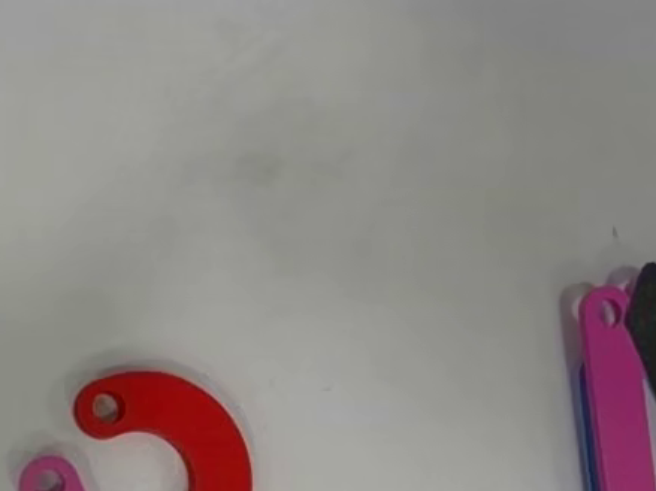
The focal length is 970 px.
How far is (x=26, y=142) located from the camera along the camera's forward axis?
0.973ft

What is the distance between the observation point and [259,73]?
33.1 centimetres

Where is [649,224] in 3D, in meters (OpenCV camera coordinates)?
(0.115, -0.006, 0.374)

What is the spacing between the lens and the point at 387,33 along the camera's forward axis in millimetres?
352

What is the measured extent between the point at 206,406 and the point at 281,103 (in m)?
0.106

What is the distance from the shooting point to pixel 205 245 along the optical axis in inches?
12.20

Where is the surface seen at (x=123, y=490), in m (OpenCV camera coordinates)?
(-0.062, 0.074, 0.283)

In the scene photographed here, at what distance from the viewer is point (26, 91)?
0.985ft

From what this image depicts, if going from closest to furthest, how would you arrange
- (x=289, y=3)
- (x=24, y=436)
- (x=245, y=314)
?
(x=24, y=436) → (x=245, y=314) → (x=289, y=3)

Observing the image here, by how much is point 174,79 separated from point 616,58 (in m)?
0.170

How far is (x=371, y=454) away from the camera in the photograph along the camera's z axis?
1.031 feet

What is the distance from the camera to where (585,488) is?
33.9 centimetres

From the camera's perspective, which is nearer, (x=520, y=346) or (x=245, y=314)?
(x=245, y=314)

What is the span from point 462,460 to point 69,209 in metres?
0.153

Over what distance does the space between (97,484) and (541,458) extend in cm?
15.2

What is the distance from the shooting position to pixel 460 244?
344 millimetres

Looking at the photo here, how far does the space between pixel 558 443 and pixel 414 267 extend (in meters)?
0.078

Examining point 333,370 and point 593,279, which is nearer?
point 333,370

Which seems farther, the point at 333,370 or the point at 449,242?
the point at 449,242

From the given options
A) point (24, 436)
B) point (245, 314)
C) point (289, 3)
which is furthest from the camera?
point (289, 3)

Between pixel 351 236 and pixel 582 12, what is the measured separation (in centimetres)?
13.1

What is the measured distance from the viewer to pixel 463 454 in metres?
0.326

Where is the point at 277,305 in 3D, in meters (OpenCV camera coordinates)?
(-0.017, 0.020, 0.314)
